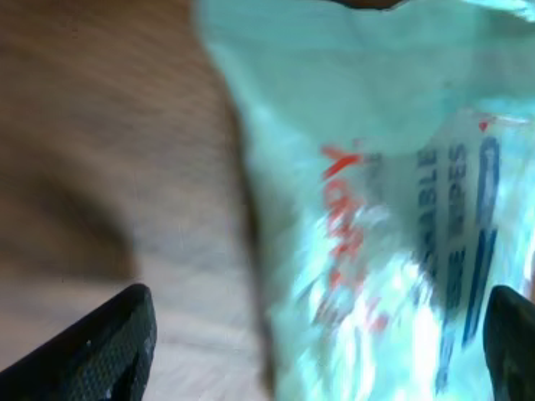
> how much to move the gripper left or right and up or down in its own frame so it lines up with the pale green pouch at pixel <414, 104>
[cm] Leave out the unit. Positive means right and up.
[2.2, 3.5]
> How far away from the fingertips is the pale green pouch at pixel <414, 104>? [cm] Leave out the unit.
4.9
